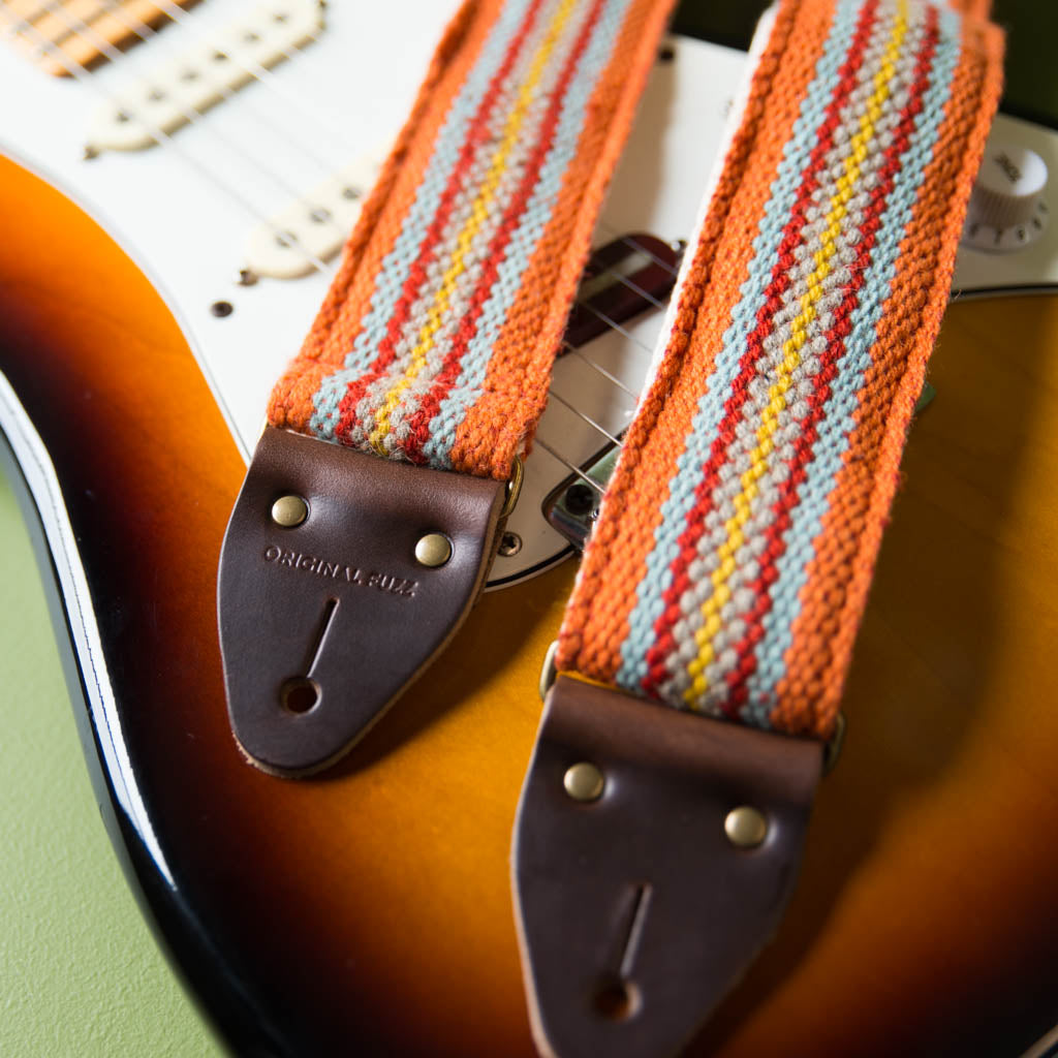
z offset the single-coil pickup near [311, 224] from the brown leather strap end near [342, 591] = 7.0 centimetres
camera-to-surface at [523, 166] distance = 39.1 centimetres
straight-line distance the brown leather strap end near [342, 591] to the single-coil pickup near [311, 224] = 11.9 centimetres
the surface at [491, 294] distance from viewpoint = 36.5 centimetres
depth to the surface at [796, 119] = 36.8 centimetres
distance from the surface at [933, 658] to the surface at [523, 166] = 16.4 centimetres
